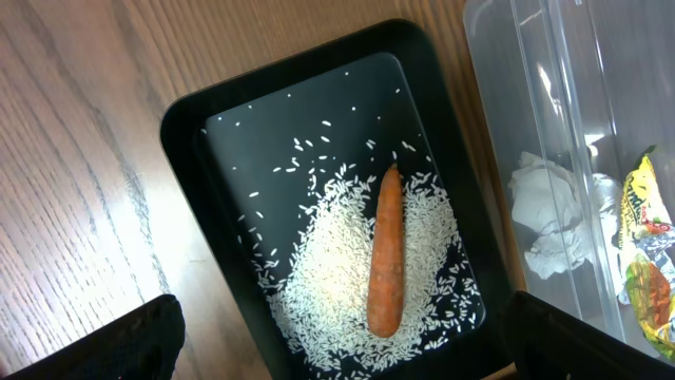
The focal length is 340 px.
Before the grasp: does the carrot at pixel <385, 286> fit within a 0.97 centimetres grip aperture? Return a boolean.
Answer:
False
